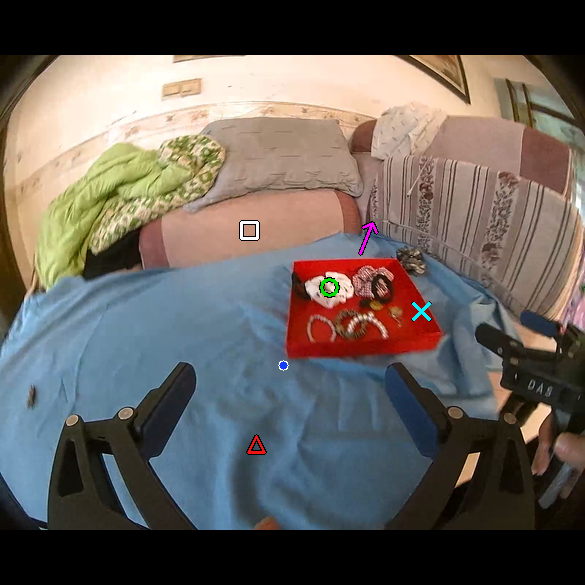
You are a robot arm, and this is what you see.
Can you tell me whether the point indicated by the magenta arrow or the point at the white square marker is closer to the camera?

the point at the white square marker

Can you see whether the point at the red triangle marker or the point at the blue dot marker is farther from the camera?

the point at the blue dot marker

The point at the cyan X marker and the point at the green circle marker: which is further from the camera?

the point at the green circle marker

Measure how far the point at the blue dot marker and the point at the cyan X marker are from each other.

9.8 in

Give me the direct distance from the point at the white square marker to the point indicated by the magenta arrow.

18.8 in

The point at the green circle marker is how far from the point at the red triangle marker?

11.7 in

